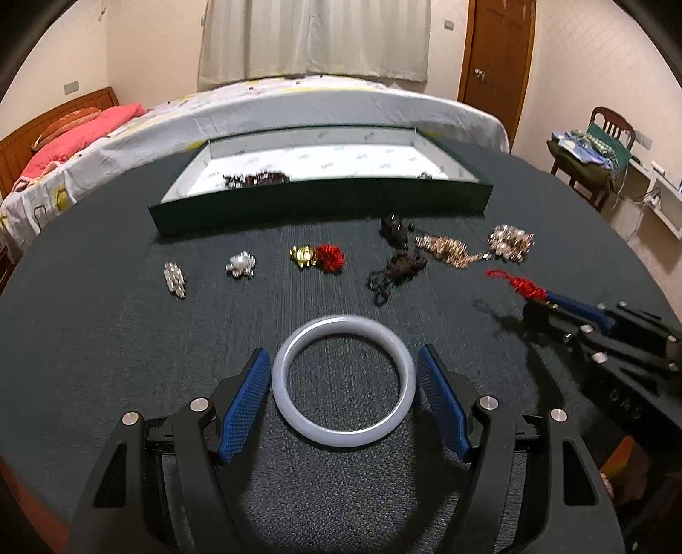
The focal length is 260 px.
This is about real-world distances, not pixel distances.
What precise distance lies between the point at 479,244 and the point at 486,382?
128 millimetres

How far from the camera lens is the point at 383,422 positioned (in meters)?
0.102

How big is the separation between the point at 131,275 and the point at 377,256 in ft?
0.667

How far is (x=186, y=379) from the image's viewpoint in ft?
0.378

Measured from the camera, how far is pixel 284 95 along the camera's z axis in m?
0.467

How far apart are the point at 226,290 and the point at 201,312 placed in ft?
0.075

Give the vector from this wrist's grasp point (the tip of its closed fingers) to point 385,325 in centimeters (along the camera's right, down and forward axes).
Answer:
(2.4, -1.2, 1.6)

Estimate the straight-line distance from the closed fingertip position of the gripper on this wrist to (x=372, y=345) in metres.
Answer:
0.017

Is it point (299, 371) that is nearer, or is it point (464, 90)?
point (299, 371)

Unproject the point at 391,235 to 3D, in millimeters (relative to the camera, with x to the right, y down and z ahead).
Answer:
(37, -38, 195)

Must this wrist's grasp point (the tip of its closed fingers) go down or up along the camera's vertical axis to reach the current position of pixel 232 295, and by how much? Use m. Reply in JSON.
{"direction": "up", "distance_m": 0.028}

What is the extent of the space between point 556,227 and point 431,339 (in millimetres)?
272

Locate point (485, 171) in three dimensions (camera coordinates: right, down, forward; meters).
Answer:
(0.229, -0.184, 0.351)

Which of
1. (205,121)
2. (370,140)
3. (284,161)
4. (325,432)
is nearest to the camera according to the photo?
(325,432)

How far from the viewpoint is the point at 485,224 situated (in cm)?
22.8

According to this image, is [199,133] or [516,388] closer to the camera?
[516,388]

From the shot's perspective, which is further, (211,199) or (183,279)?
(211,199)

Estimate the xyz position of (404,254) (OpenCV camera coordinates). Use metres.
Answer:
(0.042, -0.022, 0.178)

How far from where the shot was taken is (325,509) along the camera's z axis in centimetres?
7.9

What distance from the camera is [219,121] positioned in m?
0.466

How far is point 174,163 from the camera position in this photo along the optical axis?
0.378 metres

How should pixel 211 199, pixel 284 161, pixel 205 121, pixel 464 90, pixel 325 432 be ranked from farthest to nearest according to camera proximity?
pixel 464 90 > pixel 205 121 > pixel 284 161 > pixel 211 199 > pixel 325 432

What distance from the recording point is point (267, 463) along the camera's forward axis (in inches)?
3.62

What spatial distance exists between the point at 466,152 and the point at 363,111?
0.254m

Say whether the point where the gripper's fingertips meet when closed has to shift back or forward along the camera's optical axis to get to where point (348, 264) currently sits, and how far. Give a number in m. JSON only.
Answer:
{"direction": "forward", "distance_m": 0.049}

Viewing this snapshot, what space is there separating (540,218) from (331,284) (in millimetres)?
288

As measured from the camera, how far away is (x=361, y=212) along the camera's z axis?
0.728 ft
